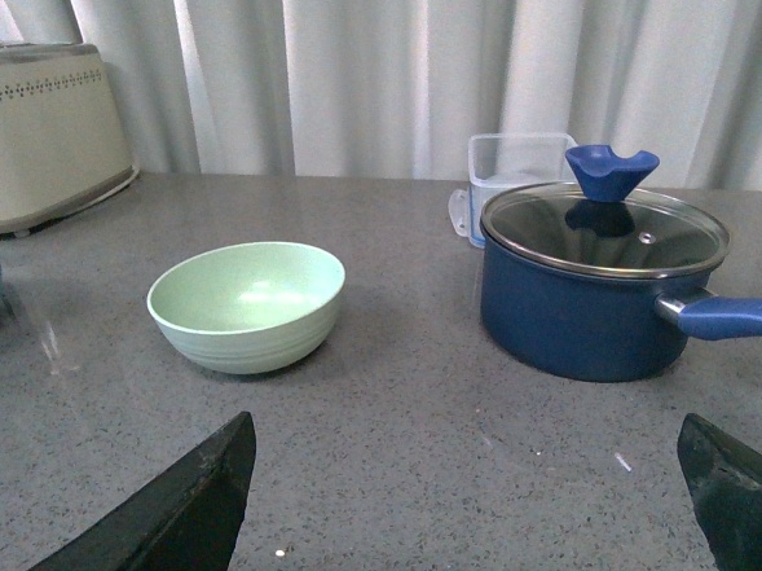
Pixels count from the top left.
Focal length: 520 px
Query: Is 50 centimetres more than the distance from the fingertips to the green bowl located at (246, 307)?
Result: Yep.
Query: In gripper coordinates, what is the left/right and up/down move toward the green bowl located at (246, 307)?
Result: 14.6 centimetres left and 13.8 centimetres down.
